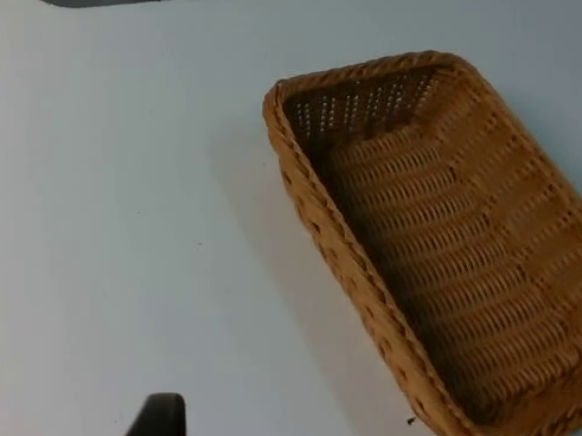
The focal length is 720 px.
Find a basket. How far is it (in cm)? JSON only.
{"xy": [428, 232], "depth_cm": 55.6}
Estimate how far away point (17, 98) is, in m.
0.57
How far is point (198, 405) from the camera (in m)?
0.46
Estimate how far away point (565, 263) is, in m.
0.53
